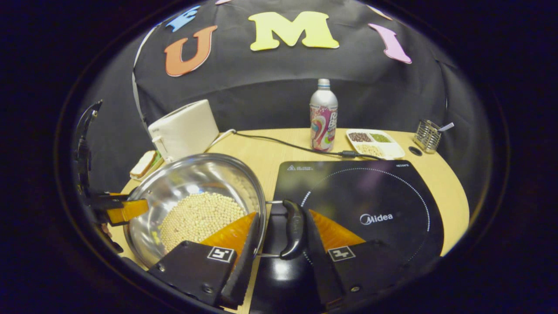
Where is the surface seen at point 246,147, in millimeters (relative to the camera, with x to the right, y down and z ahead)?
(-94, -42, 389)

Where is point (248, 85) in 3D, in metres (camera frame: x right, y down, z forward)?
(-0.129, -0.345, 0.482)

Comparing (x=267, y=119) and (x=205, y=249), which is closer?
(x=205, y=249)

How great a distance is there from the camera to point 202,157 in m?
0.228

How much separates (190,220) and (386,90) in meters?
0.825

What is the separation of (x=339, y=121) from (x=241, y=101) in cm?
43.0

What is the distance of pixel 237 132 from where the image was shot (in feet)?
1.538

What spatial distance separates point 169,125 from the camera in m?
0.244

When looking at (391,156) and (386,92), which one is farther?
(386,92)

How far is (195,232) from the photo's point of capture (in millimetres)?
169

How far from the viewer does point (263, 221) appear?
129 mm

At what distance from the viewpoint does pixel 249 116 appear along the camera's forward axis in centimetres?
57.0

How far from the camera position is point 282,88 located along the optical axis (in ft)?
1.600

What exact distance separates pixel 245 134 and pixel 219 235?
1.339 ft

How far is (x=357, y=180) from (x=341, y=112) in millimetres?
452

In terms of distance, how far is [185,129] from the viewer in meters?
0.294

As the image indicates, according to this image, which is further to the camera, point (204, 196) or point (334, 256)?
point (204, 196)

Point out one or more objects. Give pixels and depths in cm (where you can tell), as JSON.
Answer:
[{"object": "bottle", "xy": [323, 117], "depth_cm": 27.5}, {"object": "black induction cooktop", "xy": [371, 192], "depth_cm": 16.8}, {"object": "divided snack dish", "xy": [374, 143], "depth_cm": 32.9}, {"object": "black cable", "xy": [281, 140]}, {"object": "wire holder", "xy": [428, 135]}]
